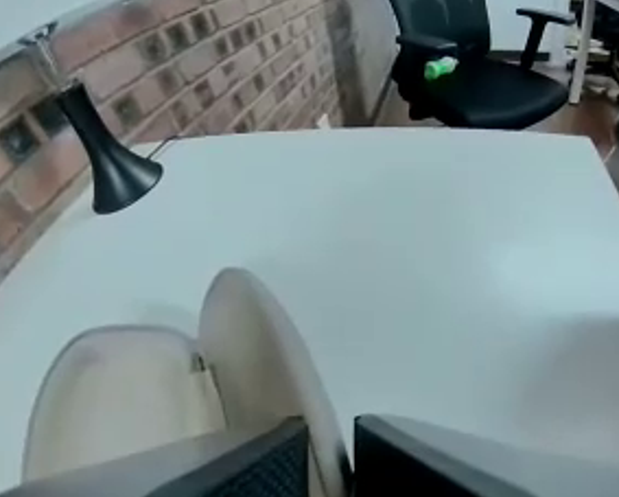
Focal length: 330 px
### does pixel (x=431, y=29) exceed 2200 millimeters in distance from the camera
Nope.

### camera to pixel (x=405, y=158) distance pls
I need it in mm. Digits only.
288

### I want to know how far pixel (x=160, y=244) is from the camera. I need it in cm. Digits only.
28.2

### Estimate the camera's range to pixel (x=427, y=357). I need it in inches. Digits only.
6.5

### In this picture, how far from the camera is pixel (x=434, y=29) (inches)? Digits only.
41.5

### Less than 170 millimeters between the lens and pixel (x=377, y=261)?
Nope.

